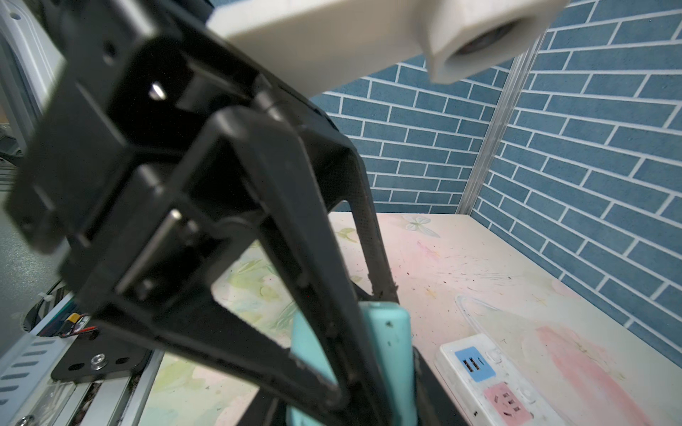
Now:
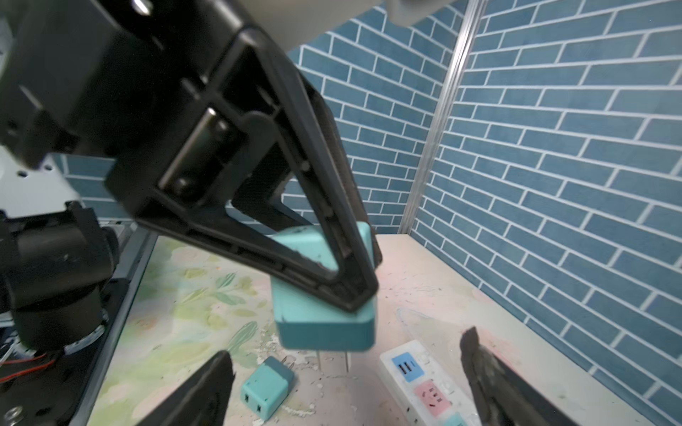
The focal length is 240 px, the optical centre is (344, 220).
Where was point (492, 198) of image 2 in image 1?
[588, 170]
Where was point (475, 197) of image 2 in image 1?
[560, 170]
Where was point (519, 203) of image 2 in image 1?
[630, 176]
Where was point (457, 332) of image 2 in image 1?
[534, 330]
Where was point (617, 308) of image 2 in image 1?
out of view
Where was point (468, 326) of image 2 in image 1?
[548, 323]
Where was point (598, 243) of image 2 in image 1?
out of view
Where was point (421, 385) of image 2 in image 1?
[492, 388]
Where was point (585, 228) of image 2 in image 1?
out of view
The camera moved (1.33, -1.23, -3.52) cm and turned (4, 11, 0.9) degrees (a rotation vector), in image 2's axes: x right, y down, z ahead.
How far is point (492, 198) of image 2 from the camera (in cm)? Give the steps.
Same point in image 1: (588, 170)
Lens distortion: small
Without the rotation = (588, 170) rotated by (-4, -11, -0.9) degrees = (506, 190)
Shift in x = 506 - 492 = 14 px
Pixels from centre = 506 - 344 = 162 px
Depth = (focal length · move right - pixels from centre · move ahead) / shift = (240 · 1.33 - 162 · (-3.52)) / 14 = (319.2 - (-570.24)) / 14 = 889.44 / 14 = 63.5 cm
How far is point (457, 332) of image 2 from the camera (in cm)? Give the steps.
Same point in image 1: (534, 330)
Lens distortion: small, but non-square pixels can throw off triangulation
Estimated depth ≈ 46.5 cm
